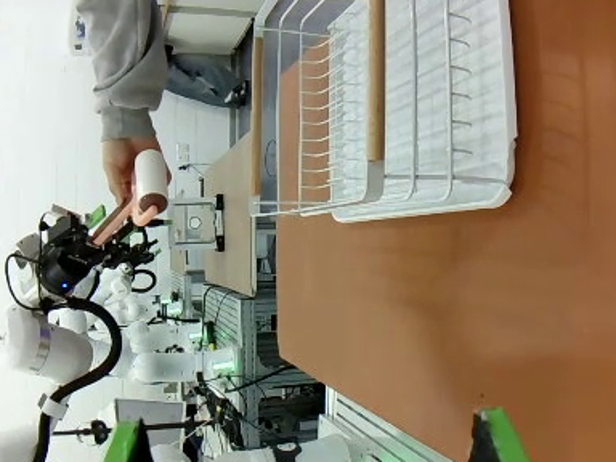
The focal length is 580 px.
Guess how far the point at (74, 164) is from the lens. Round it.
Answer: Approx. 4.3 m.
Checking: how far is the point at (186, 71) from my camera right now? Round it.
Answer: Approx. 4.8 m.
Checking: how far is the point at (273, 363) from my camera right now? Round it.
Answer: Approx. 2.2 m.
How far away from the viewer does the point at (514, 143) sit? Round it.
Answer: Approx. 0.5 m.
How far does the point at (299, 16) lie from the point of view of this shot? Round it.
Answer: Approx. 1.0 m.
